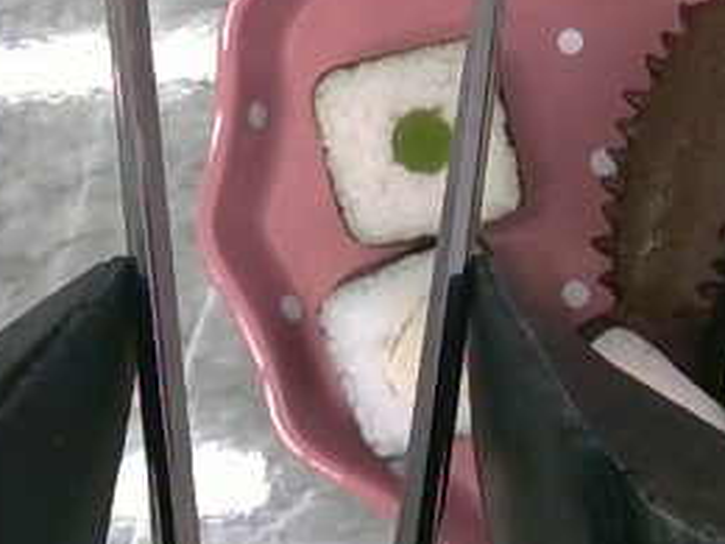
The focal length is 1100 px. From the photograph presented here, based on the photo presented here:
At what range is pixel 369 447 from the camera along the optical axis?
0.262 metres

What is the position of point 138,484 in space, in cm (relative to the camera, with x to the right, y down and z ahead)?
(-5.7, 5.4, 28.5)

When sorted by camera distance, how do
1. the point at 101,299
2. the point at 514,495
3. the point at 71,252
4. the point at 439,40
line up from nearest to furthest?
the point at 514,495 → the point at 101,299 → the point at 439,40 → the point at 71,252

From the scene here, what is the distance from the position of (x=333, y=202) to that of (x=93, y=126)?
6.5 centimetres

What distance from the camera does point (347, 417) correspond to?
0.866 feet

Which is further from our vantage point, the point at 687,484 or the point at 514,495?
the point at 514,495

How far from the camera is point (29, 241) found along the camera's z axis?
0.280 m

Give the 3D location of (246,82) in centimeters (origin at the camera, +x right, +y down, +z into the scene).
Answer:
(-2.7, -4.4, 25.1)

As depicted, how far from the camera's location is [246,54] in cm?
25.0

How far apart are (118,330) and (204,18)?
151 millimetres

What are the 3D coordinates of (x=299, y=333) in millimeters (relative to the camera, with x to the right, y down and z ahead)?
(-15, 14, 263)

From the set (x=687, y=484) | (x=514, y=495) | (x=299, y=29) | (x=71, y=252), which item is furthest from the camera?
(x=71, y=252)

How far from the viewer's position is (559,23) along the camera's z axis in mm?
255

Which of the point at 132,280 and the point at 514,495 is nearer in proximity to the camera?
the point at 514,495

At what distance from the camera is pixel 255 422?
0.281 meters

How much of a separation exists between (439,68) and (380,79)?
0.51 inches

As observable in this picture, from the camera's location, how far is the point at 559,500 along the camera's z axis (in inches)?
3.43

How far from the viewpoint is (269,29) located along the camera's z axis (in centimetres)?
25.2

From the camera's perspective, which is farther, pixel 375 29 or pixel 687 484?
pixel 375 29

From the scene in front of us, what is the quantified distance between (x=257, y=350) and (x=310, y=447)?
0.025 m

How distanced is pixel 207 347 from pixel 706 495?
0.701ft

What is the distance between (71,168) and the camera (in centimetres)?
27.7

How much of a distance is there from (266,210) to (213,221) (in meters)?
0.016
